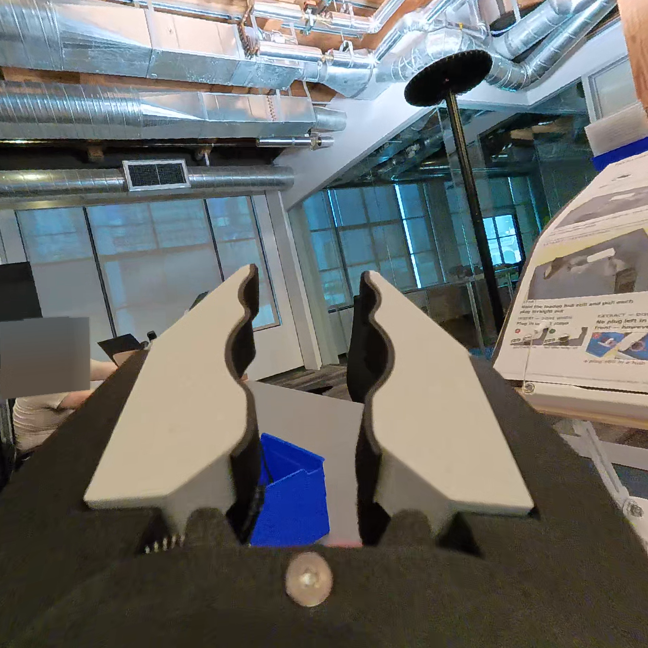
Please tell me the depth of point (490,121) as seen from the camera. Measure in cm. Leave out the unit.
412.8

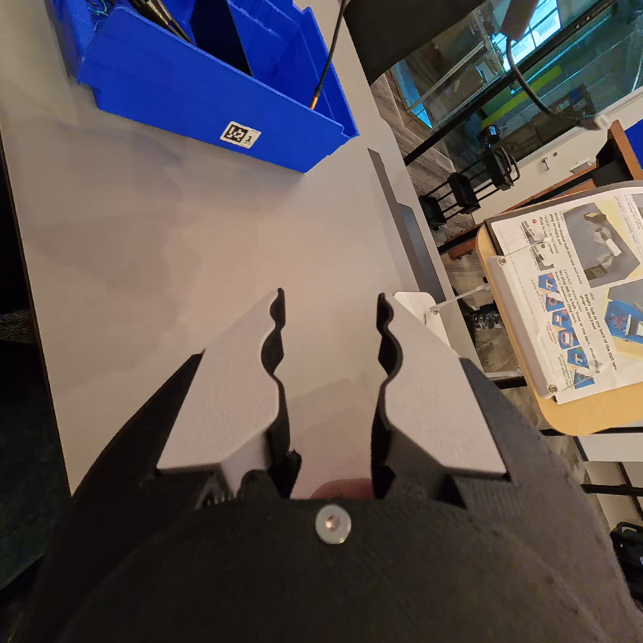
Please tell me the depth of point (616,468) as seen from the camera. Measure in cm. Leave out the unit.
398.7

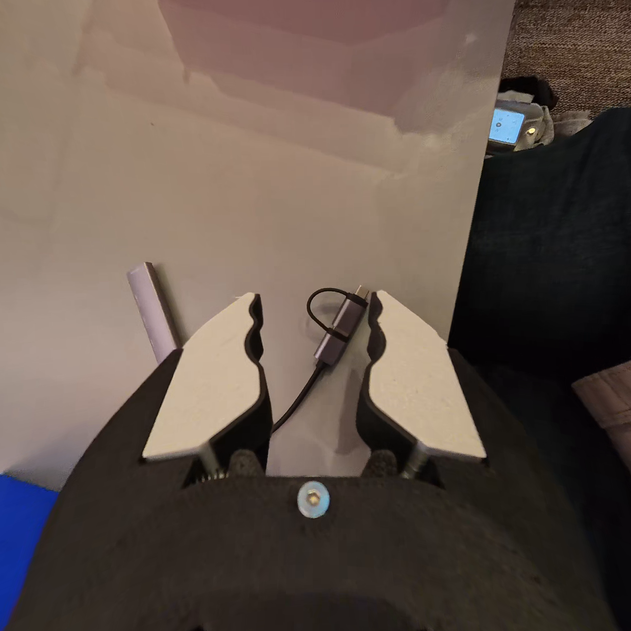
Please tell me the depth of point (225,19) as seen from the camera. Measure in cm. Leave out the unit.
20.3

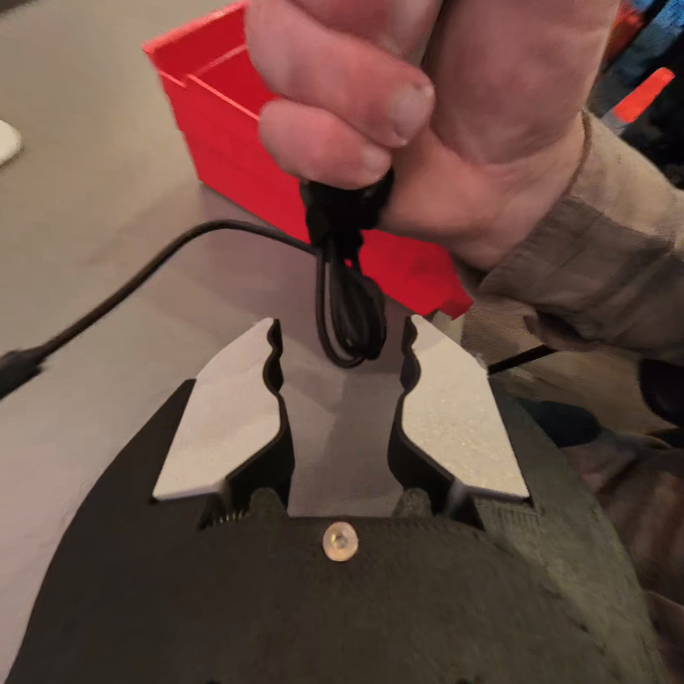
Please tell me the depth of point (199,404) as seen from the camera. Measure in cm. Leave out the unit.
8.0

